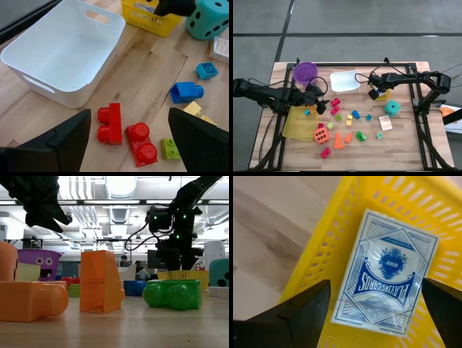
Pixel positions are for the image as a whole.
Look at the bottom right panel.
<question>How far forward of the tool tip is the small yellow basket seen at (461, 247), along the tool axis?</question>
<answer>roughly 1.0 inches</answer>
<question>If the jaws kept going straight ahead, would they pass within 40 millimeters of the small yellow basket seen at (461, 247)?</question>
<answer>no</answer>
